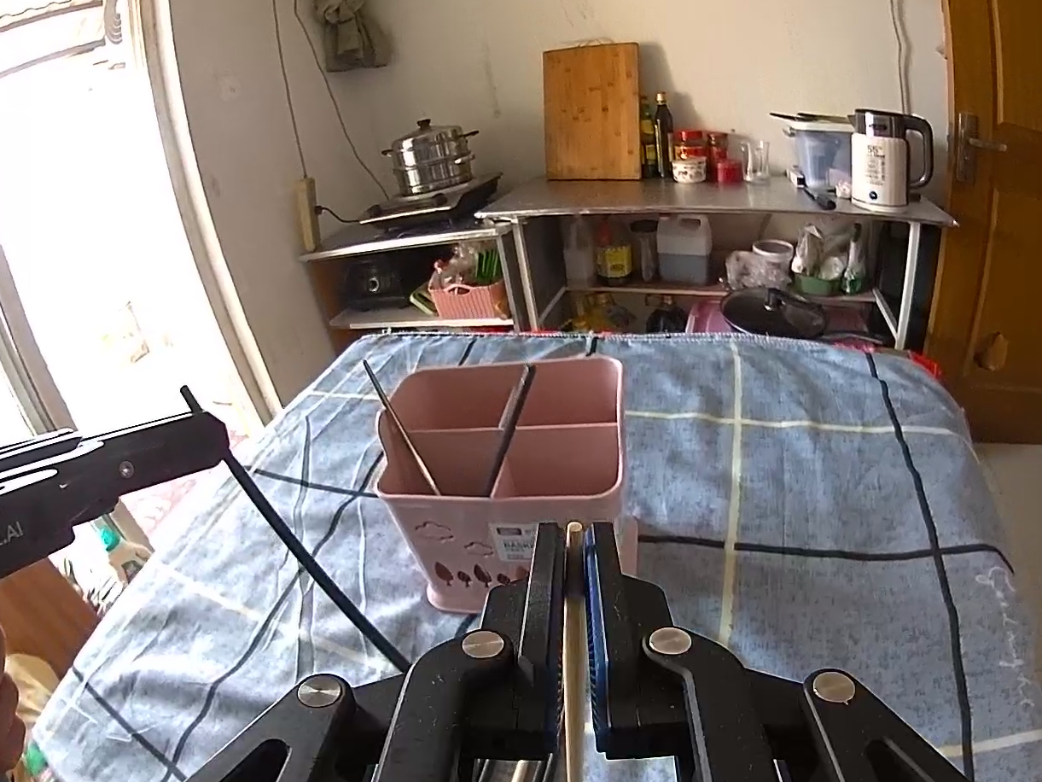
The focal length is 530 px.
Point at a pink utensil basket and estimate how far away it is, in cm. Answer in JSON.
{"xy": [469, 541], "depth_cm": 30.4}
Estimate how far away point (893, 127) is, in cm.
87.9
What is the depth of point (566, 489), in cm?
32.1
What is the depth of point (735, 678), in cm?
6.9
